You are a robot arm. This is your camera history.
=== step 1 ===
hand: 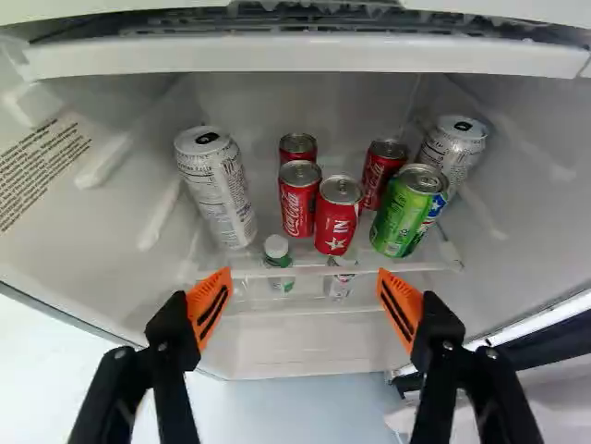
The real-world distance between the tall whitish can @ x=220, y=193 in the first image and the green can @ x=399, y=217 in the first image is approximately 21 cm.
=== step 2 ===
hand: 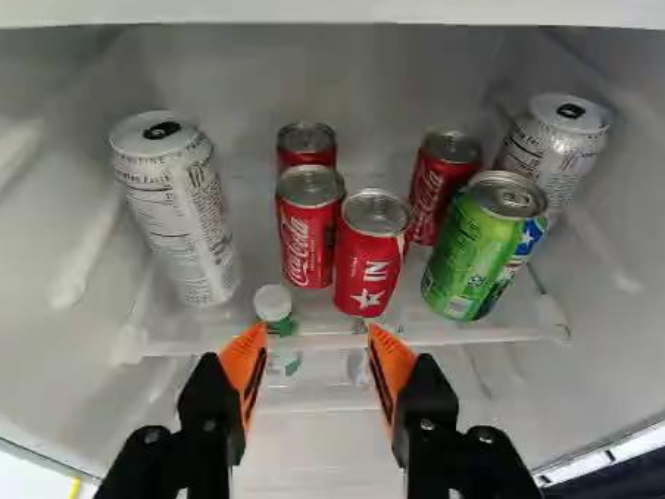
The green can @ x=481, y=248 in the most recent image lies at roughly 25 cm from the camera.
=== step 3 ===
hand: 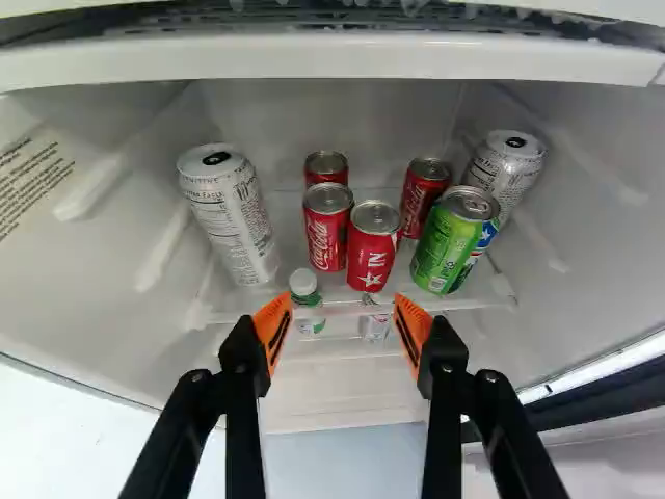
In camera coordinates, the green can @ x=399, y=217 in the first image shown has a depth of 26 cm.
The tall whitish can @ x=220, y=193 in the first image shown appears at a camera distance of 24 cm.
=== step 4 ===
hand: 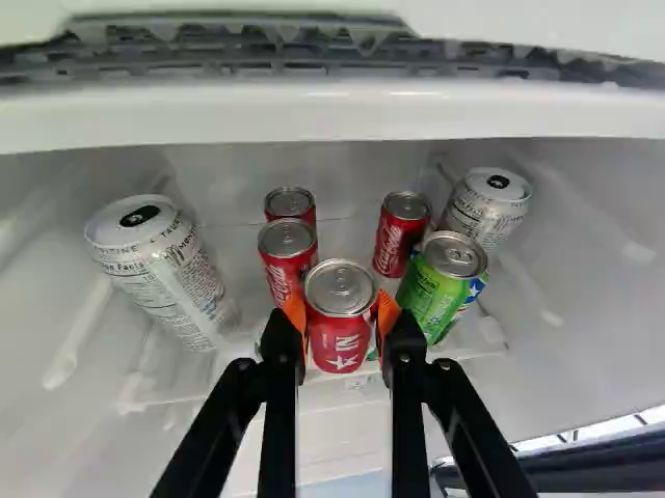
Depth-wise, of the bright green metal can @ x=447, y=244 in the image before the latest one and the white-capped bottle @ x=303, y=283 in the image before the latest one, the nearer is the bright green metal can.
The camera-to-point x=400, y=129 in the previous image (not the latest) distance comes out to 41 cm.
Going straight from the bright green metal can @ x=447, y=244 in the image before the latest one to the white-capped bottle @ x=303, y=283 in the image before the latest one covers 20 cm.
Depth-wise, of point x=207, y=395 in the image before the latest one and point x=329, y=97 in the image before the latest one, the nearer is point x=207, y=395 in the image before the latest one.
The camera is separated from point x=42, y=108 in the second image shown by 21 cm.
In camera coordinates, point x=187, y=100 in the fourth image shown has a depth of 7 cm.
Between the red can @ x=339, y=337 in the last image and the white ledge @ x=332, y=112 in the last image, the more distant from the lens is the red can.
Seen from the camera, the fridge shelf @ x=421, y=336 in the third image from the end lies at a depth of 31 cm.
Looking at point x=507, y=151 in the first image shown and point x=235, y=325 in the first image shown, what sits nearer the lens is point x=507, y=151 in the first image shown.
